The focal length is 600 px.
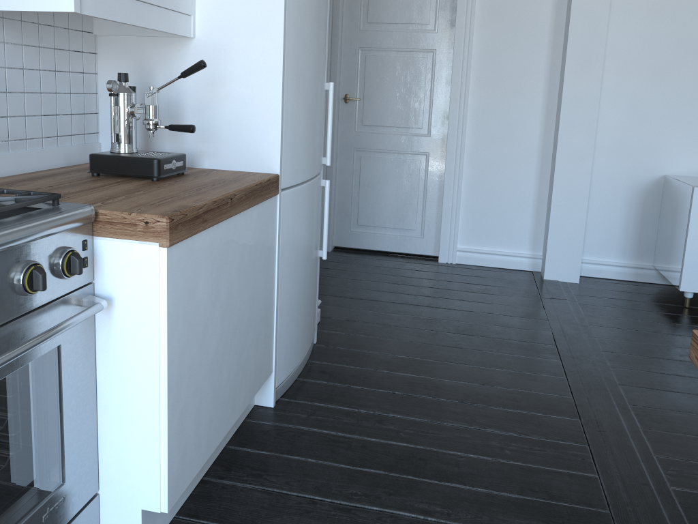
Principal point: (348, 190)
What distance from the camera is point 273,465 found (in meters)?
1.89

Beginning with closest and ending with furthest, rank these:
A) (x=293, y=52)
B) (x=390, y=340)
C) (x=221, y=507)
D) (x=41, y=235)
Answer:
(x=41, y=235), (x=221, y=507), (x=293, y=52), (x=390, y=340)

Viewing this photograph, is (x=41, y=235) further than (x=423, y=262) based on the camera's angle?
No

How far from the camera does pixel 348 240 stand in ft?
14.8

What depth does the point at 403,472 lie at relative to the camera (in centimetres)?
189

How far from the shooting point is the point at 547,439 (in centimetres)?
211

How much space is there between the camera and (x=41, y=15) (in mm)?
1879

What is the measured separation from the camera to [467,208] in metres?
4.23

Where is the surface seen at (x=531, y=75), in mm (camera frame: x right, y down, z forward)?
(1217, -767, 4008)

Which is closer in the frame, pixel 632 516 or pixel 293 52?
pixel 632 516

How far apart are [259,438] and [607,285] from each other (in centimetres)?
276

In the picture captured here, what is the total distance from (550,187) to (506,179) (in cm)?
29

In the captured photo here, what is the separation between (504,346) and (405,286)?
0.95 m

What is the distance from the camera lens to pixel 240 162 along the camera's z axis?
2.12m

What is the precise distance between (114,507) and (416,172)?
3160 mm

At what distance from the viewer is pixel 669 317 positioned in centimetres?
339

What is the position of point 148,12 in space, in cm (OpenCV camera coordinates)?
(-60, -53, 179)

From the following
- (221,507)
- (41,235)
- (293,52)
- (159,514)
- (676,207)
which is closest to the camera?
(41,235)

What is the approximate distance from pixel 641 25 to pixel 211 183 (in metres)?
3.21

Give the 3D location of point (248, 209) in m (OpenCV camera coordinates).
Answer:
(-0.31, 0.06, 1.84)

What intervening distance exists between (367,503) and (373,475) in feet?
0.45

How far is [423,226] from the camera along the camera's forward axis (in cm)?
436

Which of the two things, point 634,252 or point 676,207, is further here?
point 634,252
